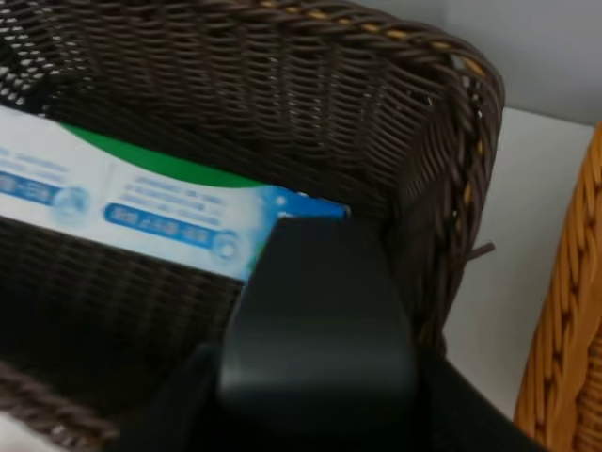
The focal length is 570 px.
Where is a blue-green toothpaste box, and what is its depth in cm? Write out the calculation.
Position in the image: (71, 181)
Endpoints: (147, 254), (173, 158)
Apparent span = √((173 − 147)² + (254 − 158)²) = 99 px
Real span ≈ 4.0 cm
Distance from the camera = focal length × real span ÷ apparent span = 570 × 4.0 ÷ 99 = 23.0 cm
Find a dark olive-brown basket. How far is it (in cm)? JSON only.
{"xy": [354, 105], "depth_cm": 26.3}
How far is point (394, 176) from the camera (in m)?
0.283
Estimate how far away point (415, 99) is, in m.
0.240
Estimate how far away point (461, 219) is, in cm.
20.1
